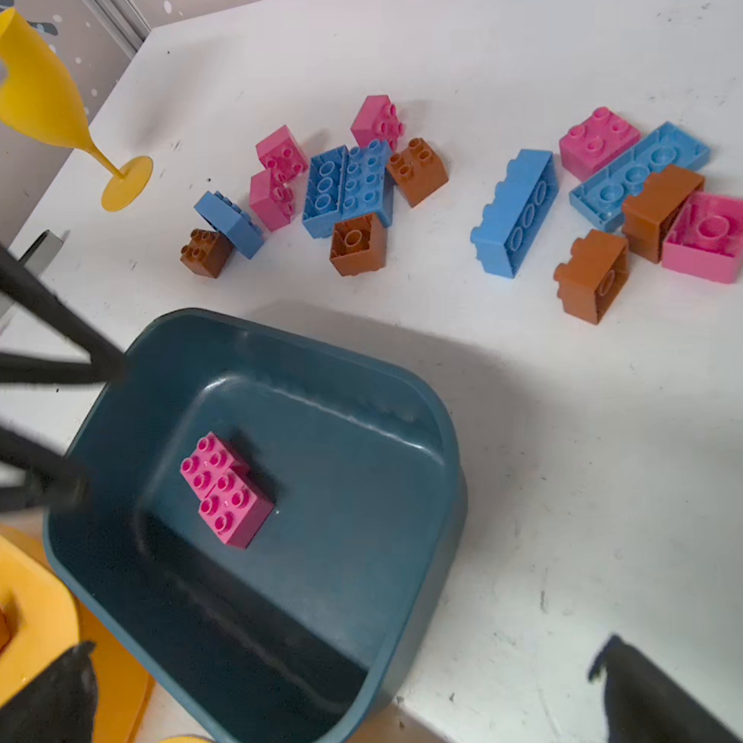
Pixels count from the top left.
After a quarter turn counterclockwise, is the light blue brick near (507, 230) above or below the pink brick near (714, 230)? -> Below
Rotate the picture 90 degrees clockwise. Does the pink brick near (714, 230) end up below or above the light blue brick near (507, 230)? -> Below
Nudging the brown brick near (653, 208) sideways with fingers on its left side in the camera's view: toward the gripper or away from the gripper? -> Away from the gripper
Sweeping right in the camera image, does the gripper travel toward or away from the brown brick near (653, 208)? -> Toward
